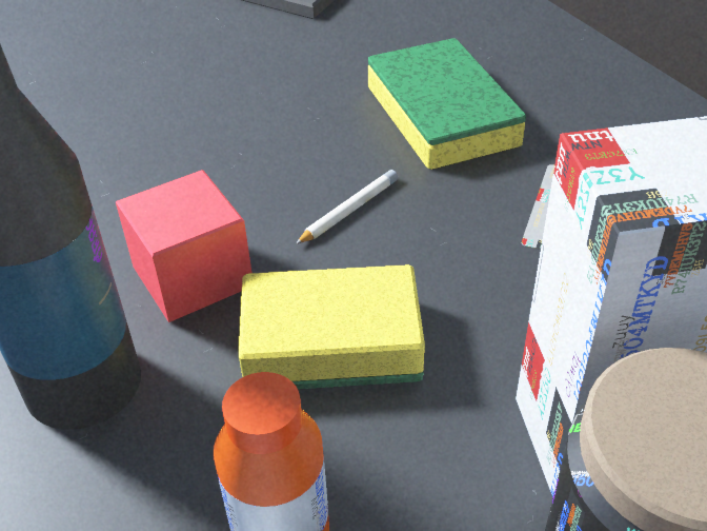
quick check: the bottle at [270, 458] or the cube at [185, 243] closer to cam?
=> The bottle
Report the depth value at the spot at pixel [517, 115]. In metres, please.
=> 0.601 metres
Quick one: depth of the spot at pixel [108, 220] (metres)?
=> 0.572 metres
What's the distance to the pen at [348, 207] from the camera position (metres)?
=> 0.565 metres
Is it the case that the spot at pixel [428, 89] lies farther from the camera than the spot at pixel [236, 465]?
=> Yep
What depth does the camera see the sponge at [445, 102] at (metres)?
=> 0.613 metres
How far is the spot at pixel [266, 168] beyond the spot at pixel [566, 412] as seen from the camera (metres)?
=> 0.226 metres
